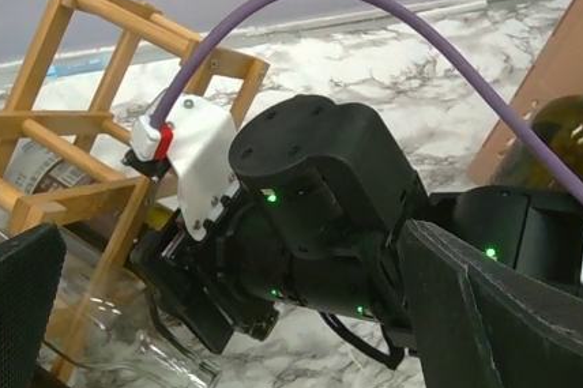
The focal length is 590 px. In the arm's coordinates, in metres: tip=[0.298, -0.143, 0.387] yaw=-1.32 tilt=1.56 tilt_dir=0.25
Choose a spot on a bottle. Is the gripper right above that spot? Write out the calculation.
Bottle: pixel (579, 125)
Where the gripper would land: below the image
Error right in the image ≈ 0.254 m
Error up in the image ≈ 0.199 m
Image right, in the arm's axes = (cos(yaw), sin(yaw)) = (cos(-1.32), sin(-1.32)) = (0.248, -0.969)
Image up, in the arm's axes = (-sin(yaw), cos(yaw)) = (0.969, 0.248)
Move = error right × image right + error up × image up = 0.254 × (0.248, -0.969) + 0.199 × (0.969, 0.248) = (0.256, -0.197) m
New position = tip + move = (0.298, -0.143) + (0.256, -0.197) = (0.554, -0.340) m
Length of the move = √(0.256² + (-0.197)²) = 0.323 m
Lined up (within 0.02 m)? 0.323 ≥ 0.02, so no
